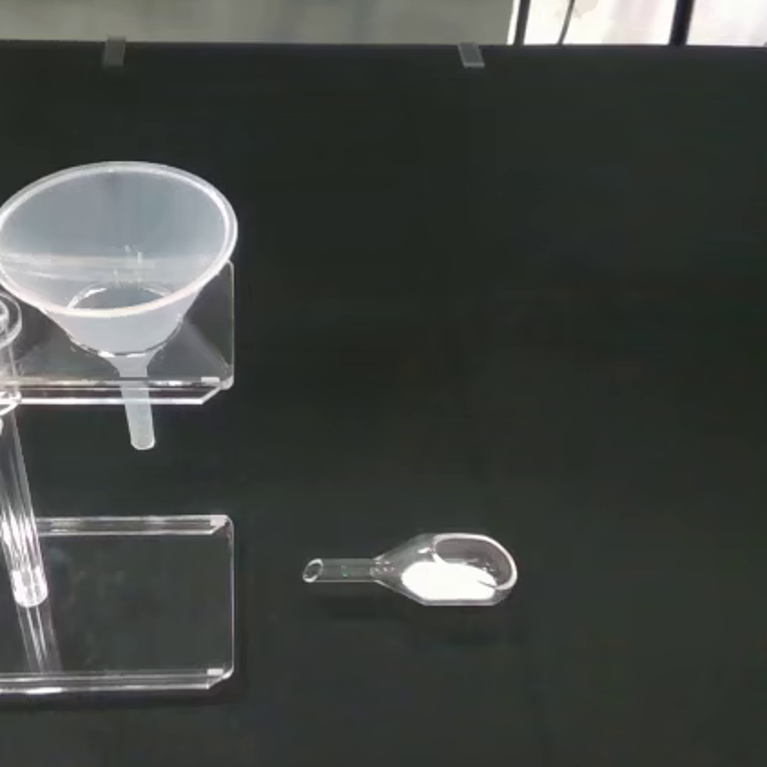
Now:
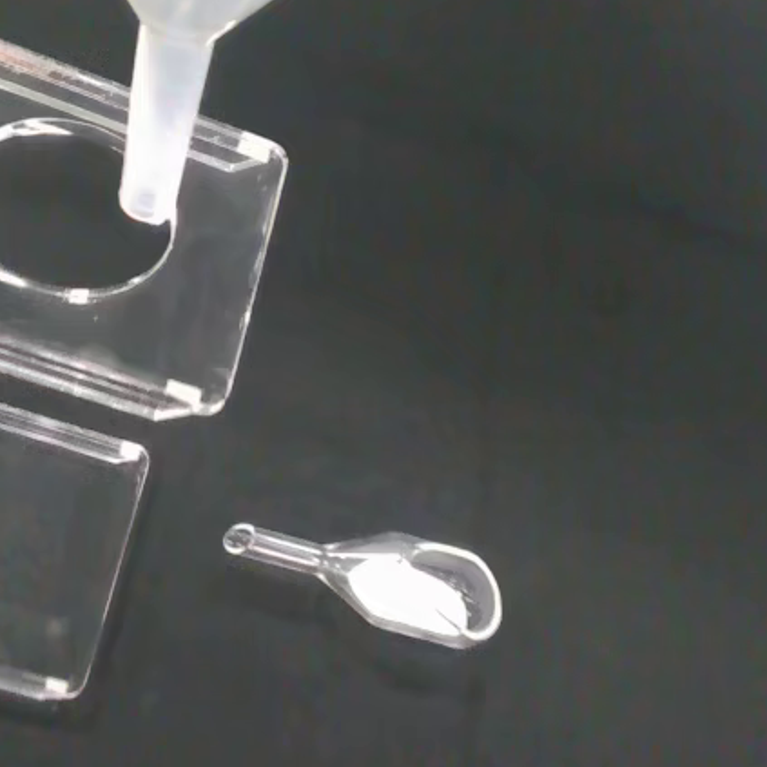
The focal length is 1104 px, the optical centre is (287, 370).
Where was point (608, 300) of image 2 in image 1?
[543, 338]
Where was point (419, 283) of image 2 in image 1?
[398, 366]
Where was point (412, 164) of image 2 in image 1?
[370, 292]
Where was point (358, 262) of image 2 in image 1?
[349, 365]
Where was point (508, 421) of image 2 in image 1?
[490, 437]
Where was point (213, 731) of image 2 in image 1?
[330, 685]
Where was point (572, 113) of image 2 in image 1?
[480, 224]
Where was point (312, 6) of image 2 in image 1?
[270, 213]
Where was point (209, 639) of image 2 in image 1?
[311, 628]
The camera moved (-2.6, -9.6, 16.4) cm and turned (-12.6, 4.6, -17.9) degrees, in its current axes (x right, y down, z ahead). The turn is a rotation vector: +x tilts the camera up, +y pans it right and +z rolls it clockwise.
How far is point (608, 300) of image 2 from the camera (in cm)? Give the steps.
In image 1: (543, 338)
Lens distortion: small
With the camera's turn undone = (543, 338) rotated by (12.6, -4.6, 17.9) degrees = (492, 164)
Disparity in y = 164 - 300 = -136 px
Pixels from centre = 164 - 370 = -206 px
Depth = (focal length * move down - pixels from centre * move ahead) / disparity = (1104 * (-9.6) - (-206) * 16.4) / (-136) = (-10598.4 - (-3378.4)) / (-136) = -7220 / (-136) = 53.1 cm
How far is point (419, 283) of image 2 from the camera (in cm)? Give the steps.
In image 1: (398, 366)
Lens distortion: small
With the camera's turn undone = (398, 366) rotated by (12.6, -4.6, 17.9) degrees = (346, 145)
Disparity in y = 145 - 283 = -138 px
Pixels from centre = 145 - 370 = -225 px
Depth = (focal length * move down - pixels from centre * move ahead) / disparity = (1104 * (-9.6) - (-225) * 16.4) / (-138) = (-10598.4 - (-3690)) / (-138) = -6908.4 / (-138) = 50.1 cm
